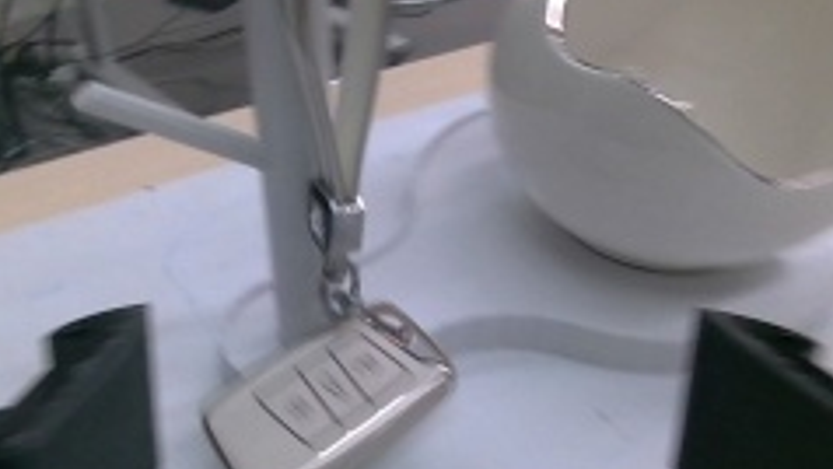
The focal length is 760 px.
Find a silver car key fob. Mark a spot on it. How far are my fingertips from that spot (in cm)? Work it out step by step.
Where the fingertips would meet: pixel (408, 369), depth ≈ 11.4 cm
Silver car key fob: pixel (313, 411), depth ≈ 22.2 cm
Forward = object depth - fingertip depth = 22.2 - 11.4 = 10.8 cm
Right of the fingertips ≈ -1.8 cm
Down from the fingertips ≈ 1.9 cm
Total distance = √(forward² + right² + down²) = √(10.8² + (-1.8)² + 1.9²) = 11.1 cm
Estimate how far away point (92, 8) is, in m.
1.67
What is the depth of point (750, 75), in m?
0.28
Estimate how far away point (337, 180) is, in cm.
19.5
